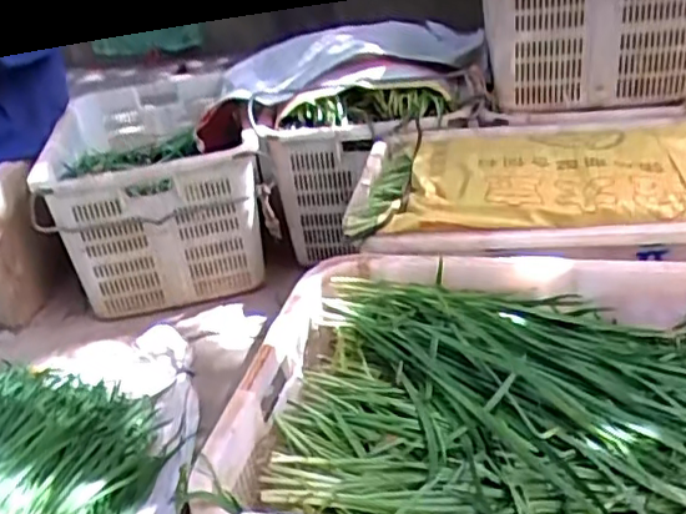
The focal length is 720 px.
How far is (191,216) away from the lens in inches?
57.25

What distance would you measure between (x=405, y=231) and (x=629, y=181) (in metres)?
0.347

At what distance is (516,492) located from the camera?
0.696 m

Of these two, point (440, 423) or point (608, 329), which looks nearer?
point (440, 423)

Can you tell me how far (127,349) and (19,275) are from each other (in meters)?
0.315

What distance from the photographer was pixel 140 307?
1.550 meters

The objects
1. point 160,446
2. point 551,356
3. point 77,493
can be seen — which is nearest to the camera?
point 551,356

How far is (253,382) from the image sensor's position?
78.2 centimetres

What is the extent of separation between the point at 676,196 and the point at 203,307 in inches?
38.27

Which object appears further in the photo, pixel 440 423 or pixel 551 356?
pixel 551 356

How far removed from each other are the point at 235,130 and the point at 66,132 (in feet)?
1.472

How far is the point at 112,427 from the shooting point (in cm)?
119.2

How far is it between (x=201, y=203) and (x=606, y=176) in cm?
76.7

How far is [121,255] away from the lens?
146.7 cm

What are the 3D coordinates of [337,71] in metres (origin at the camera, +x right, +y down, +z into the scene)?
(-0.011, -0.363, 1.418)

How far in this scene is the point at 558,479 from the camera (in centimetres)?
72.0

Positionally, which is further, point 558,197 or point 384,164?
point 384,164

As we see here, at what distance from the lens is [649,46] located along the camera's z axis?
164.4cm

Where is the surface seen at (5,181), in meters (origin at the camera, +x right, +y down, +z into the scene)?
(-0.683, -0.153, 1.463)

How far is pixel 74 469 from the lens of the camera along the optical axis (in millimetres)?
1071

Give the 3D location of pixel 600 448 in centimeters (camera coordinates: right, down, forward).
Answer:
(26.6, 19.8, 74.7)

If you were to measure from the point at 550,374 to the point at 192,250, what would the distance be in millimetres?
891

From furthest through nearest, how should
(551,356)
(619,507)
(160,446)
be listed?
(160,446), (551,356), (619,507)
